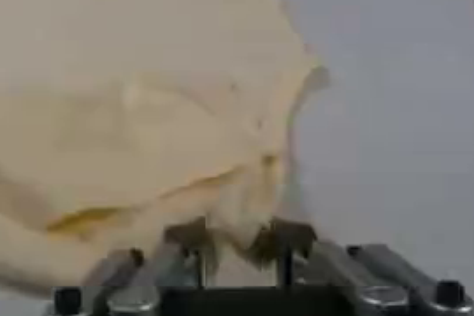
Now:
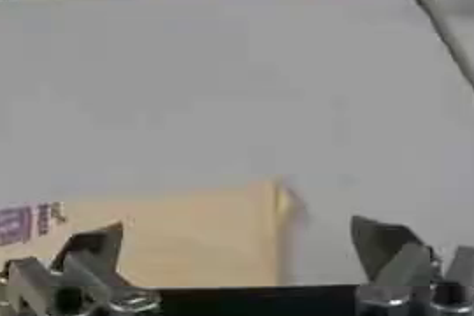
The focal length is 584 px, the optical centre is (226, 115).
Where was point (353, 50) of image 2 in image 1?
out of view
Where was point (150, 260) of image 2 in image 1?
[192, 88]
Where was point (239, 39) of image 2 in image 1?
out of view
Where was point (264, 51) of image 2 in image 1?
out of view
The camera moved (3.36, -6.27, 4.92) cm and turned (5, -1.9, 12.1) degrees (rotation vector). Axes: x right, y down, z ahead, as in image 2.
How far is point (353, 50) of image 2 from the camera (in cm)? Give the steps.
In image 1: out of view, so can't triangulate
Estimated depth ≈ 51.2 cm
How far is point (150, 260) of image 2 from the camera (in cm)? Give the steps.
In image 1: (192, 88)
Lens distortion: small
Without the rotation = (192, 88) rotated by (-5, 1.9, -12.1) degrees = (212, 144)
Disparity in y = 144 - 260 = -116 px
Pixels from centre = 144 - 115 = 29 px
Depth = (focal length * move down - pixels from centre * move ahead) / disparity = (584 * (-6.27) - 29 * 4.92) / (-116) = (-3661.68 - 142.68) / (-116) = -3804.36 / (-116) = 32.8 cm
